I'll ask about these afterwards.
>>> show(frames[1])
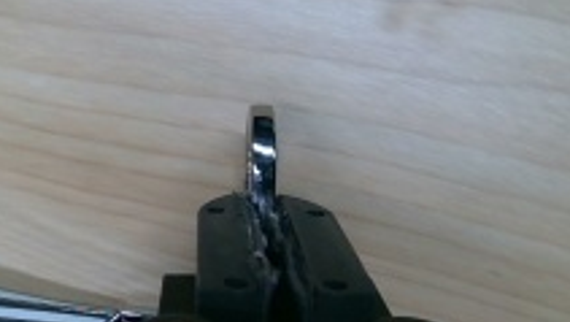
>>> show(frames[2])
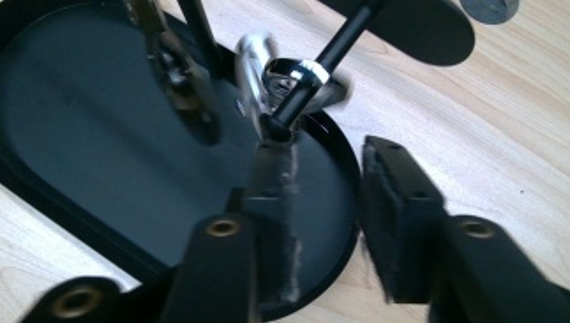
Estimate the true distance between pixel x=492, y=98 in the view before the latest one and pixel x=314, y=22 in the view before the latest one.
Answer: 3.8 cm
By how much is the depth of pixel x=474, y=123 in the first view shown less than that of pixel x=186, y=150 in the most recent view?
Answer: 15.2 cm
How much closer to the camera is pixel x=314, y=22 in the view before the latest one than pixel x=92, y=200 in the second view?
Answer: 14.9 cm
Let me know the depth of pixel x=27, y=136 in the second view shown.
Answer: 27.9 cm
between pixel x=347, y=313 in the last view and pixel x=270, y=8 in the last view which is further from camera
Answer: Pixel x=270, y=8 in the last view
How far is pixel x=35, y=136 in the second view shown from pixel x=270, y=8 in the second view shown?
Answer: 19.7 cm
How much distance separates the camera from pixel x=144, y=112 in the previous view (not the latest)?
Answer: 11.6 cm
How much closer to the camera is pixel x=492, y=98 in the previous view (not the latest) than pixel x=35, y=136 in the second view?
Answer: 15.5 cm
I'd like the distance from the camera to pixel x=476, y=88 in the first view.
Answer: 12.4 cm
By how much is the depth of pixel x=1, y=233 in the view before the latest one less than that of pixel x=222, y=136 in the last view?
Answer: 16.9 cm
